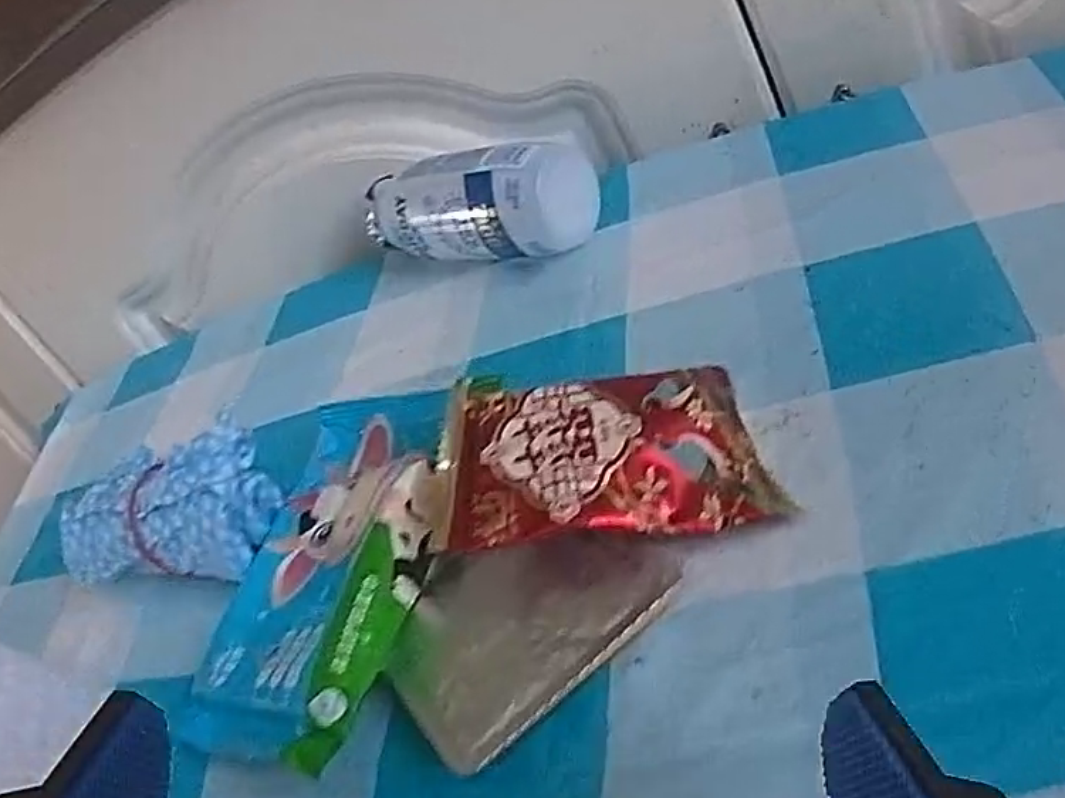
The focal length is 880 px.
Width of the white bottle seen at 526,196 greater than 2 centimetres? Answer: yes
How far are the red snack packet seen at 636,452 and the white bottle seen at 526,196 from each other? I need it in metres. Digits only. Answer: 0.128
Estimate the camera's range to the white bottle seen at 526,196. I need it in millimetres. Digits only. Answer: 287
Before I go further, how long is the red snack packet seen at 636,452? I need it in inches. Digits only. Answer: 2.9
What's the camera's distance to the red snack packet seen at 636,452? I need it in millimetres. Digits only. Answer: 197
